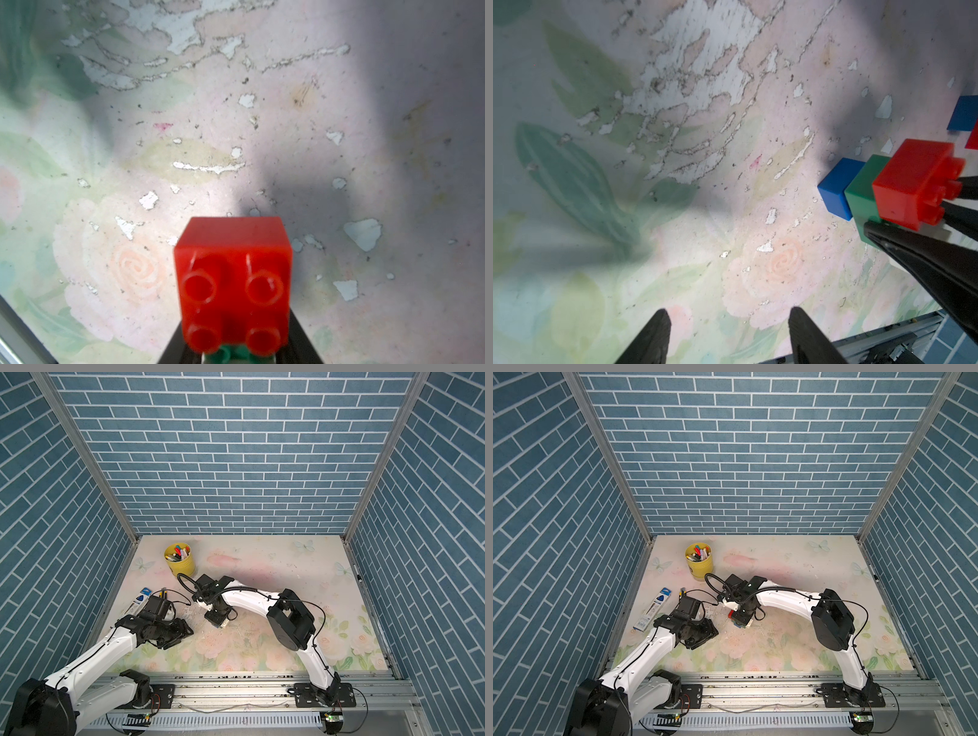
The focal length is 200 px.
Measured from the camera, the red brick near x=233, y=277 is 59 mm away.
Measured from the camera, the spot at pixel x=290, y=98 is 106 mm away.
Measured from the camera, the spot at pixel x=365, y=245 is 121 mm away.
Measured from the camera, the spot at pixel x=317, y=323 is 133 mm away.
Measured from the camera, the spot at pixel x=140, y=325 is 140 mm away.
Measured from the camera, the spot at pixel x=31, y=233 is 128 mm away.
